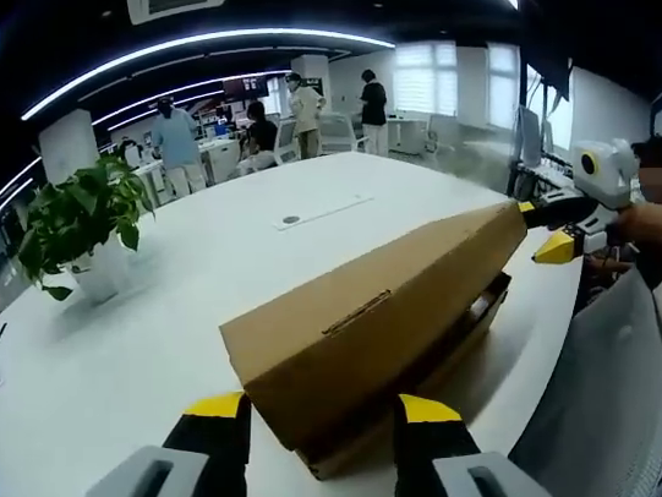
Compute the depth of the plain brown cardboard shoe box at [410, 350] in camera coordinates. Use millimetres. 114 mm.
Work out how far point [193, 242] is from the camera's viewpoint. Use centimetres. 56.6 cm.
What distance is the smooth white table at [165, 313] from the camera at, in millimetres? 362 mm.
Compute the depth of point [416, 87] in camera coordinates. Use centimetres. 409.0 cm.
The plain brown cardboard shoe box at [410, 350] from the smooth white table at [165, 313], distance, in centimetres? 40.8 cm.
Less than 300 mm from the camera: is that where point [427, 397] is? Yes.
